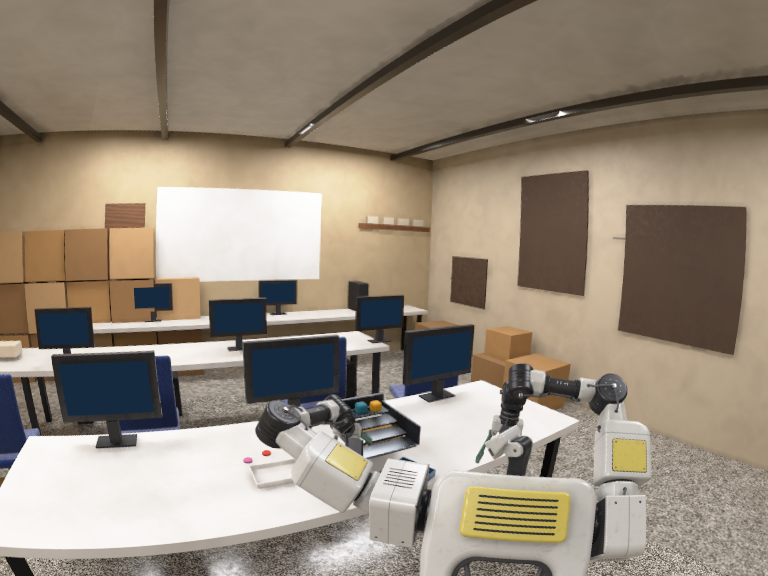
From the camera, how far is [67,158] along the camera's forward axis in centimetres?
365.2

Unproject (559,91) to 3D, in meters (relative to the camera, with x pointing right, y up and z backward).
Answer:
(1.548, 1.733, -2.938)

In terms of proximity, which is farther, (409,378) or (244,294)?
(244,294)

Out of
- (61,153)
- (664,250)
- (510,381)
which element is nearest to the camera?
(510,381)

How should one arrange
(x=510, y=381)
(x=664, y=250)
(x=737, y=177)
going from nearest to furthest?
(x=510, y=381), (x=737, y=177), (x=664, y=250)

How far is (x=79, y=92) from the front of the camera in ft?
8.541

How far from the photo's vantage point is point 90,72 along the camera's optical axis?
228.3 centimetres

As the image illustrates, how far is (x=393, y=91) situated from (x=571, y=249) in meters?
2.588

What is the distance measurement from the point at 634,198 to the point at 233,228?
480.8cm

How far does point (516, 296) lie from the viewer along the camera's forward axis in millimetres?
4925

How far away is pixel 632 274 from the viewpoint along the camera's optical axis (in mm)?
3452

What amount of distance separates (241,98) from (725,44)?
4107 millimetres

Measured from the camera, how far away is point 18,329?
11.133 ft

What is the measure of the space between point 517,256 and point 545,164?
4.065 feet

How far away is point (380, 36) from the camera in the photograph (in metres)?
2.307

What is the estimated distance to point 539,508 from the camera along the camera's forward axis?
2.392ft

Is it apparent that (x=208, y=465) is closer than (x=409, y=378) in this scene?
Yes

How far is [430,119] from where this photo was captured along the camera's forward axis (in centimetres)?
416.2

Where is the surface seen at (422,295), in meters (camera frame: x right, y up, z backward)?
(0.644, -0.125, -6.565)

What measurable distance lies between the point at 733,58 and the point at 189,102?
473.5 centimetres

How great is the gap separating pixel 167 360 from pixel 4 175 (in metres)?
4.092

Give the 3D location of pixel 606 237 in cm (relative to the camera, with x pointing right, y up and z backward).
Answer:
(238.4, 54.1, -373.5)

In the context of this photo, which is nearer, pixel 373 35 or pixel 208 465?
pixel 208 465
